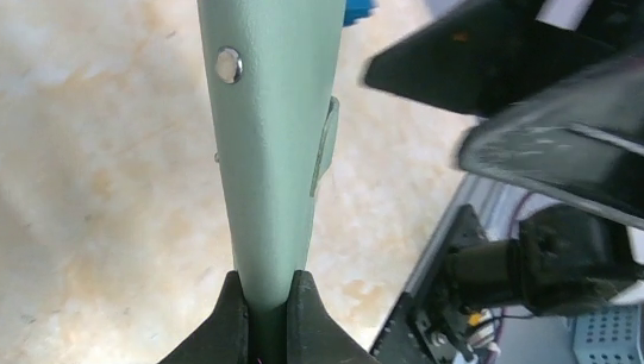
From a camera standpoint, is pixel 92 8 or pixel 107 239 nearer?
pixel 107 239

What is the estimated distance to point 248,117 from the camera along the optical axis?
100 mm

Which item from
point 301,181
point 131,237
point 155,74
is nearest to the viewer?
point 301,181

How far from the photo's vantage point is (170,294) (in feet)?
0.859

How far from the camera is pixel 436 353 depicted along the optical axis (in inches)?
17.47

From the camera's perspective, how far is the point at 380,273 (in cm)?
42.7

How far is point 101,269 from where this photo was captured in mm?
234

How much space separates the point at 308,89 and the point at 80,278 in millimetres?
172

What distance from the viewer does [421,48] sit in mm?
236

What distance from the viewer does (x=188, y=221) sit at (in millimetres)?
284

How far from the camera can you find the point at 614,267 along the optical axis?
0.408m

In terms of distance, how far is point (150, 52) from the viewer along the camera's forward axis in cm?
29.2

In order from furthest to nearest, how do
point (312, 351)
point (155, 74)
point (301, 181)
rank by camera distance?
point (155, 74)
point (301, 181)
point (312, 351)

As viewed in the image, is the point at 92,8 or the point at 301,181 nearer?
the point at 301,181

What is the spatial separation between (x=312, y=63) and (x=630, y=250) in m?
0.395

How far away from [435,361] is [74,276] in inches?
12.75

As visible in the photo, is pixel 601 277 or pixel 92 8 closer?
pixel 92 8

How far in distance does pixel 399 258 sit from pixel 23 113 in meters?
0.324

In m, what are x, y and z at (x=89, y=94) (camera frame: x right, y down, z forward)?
(-0.118, -0.044, 0.254)

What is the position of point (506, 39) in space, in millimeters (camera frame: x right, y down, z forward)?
(83, -65, 248)

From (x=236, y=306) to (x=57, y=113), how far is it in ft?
0.579

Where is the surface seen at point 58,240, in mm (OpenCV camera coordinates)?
(-119, 27, 221)
